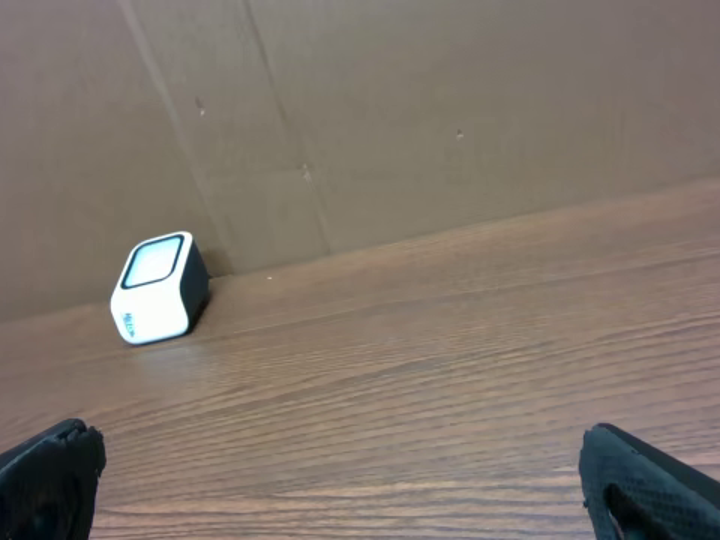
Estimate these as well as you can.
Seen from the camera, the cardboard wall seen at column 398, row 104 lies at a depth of 55.6 centimetres.
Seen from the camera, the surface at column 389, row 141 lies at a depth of 57.8 centimetres.
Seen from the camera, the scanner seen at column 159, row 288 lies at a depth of 54.6 centimetres.
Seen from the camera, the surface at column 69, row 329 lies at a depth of 67.9 centimetres.
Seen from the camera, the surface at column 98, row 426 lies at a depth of 44.8 centimetres.
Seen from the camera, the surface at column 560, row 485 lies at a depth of 27.5 centimetres.
